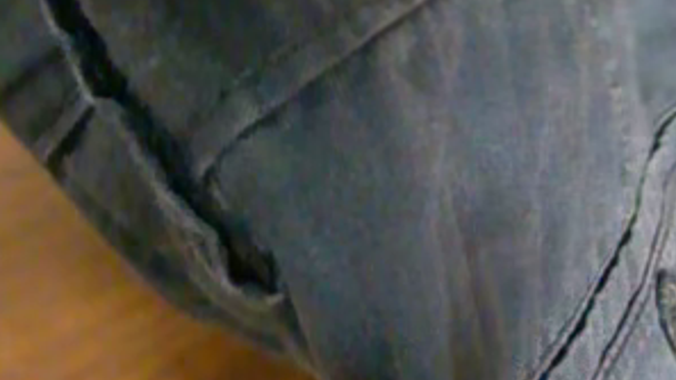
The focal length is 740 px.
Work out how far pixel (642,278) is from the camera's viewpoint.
around 0.234 meters

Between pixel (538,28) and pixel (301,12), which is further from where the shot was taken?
pixel (538,28)

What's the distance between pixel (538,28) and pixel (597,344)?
around 0.107 meters

